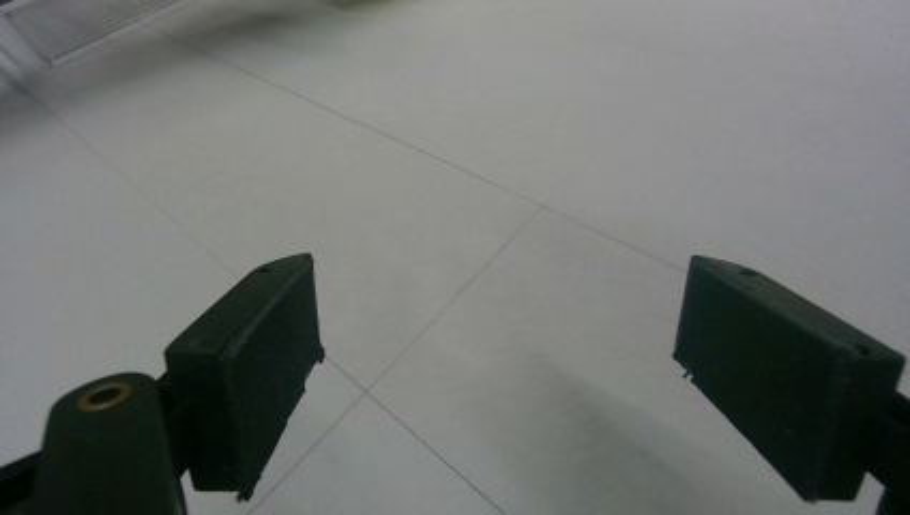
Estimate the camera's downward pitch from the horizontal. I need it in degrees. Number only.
51
